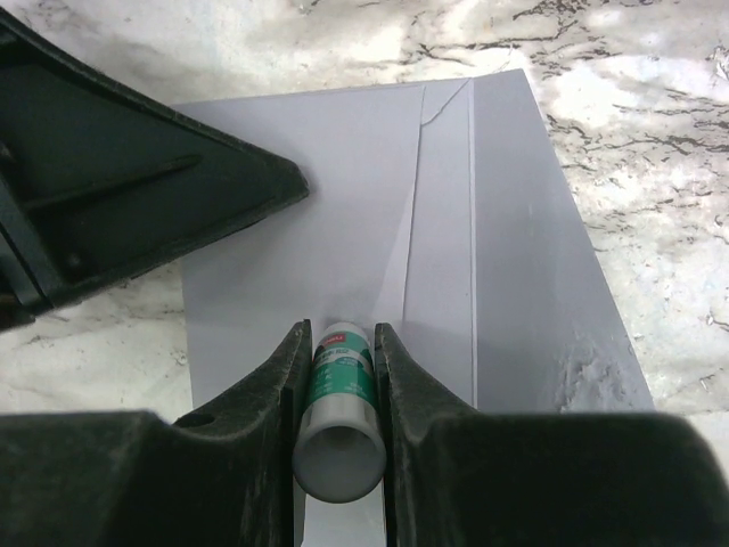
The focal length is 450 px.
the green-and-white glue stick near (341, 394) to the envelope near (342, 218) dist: 8 cm.
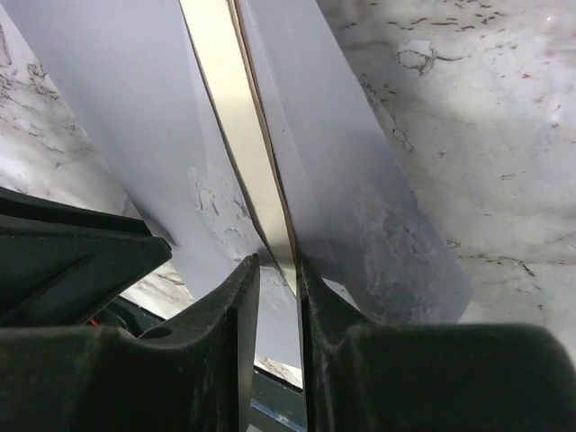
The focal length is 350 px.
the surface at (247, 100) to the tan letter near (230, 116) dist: 1 cm.
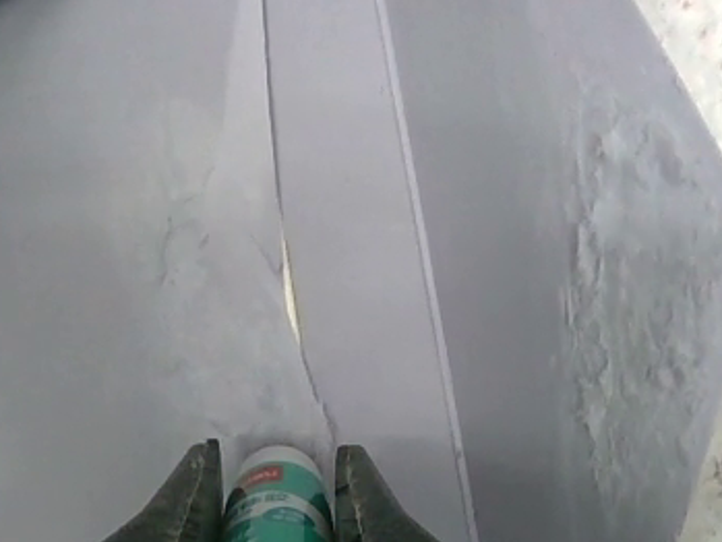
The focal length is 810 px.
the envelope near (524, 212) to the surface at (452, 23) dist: 4 cm.
